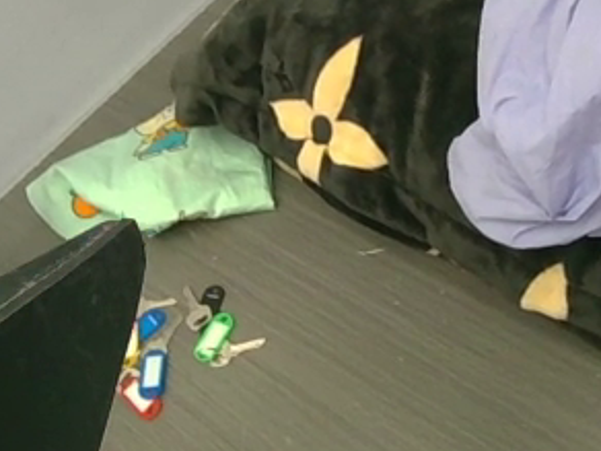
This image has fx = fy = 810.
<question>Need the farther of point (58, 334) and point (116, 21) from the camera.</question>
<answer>Point (116, 21)</answer>
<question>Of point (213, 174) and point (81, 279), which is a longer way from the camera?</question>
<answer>Point (213, 174)</answer>
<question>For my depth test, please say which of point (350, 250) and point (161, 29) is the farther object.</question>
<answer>Point (161, 29)</answer>
